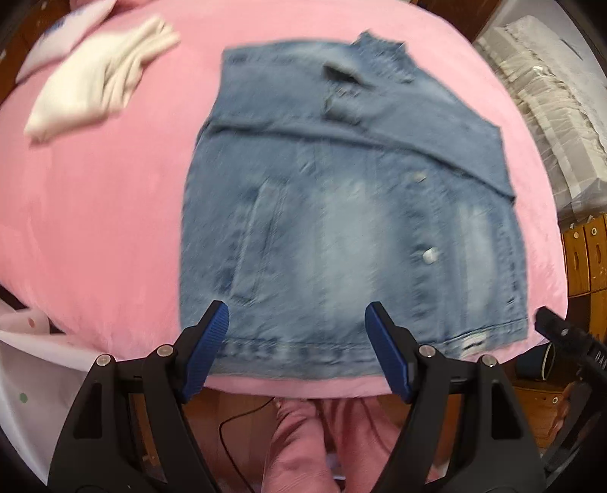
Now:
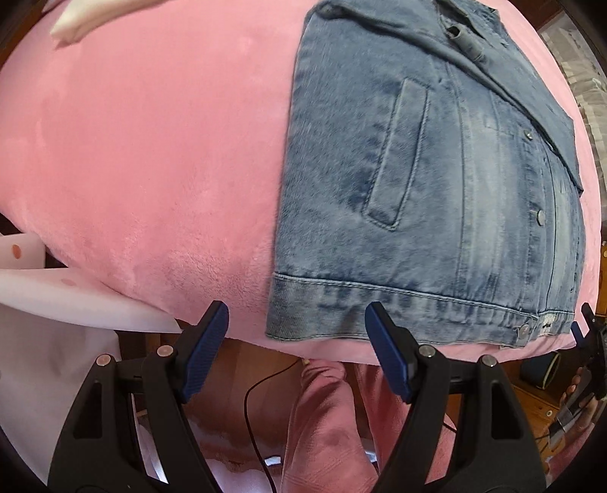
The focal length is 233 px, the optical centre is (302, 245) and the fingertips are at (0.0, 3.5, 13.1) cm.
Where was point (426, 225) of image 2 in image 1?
[280, 296]
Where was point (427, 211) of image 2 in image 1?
[280, 286]
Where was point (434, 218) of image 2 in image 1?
[286, 290]
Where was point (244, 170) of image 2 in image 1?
[159, 279]
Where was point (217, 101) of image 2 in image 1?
[139, 229]
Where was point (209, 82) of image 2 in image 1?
[133, 213]
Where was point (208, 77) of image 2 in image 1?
[132, 209]
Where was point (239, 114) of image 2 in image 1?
[152, 240]
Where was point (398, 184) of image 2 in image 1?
[252, 273]
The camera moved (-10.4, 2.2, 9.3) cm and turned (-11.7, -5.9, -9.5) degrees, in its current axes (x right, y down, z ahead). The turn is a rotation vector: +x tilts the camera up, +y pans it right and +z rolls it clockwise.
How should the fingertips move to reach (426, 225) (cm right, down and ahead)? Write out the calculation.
In image 1: (280, 296)
Lens distortion: too large to triangulate
Depth ≈ 15.8 cm
Right of the camera ≈ 9.4 cm
Down from the camera ≈ -1.6 cm
From the fingertips = (right, down, depth) − fingertips = (9.4, -1.6, 15.8) − (0.0, 3.5, 13.1) = (9.4, -5.1, 2.7) cm
Between the fingers? no
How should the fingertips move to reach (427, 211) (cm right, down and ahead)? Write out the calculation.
In image 1: (280, 286)
Lens distortion: too large to triangulate
Depth ≈ 16.0 cm
Right of the camera ≈ 9.7 cm
Down from the camera ≈ -2.7 cm
From the fingertips = (right, down, depth) − fingertips = (9.7, -2.7, 16.0) − (0.0, 3.5, 13.1) = (9.7, -6.2, 2.9) cm
Between the fingers? no
